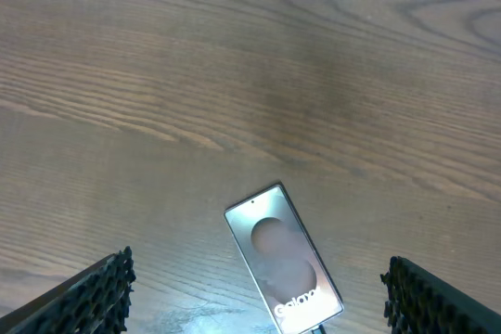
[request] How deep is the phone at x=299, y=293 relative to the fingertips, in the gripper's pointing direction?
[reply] Around 17.8cm.
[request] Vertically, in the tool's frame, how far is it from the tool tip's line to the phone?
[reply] Down by 21.3cm.
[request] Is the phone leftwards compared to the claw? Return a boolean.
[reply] False
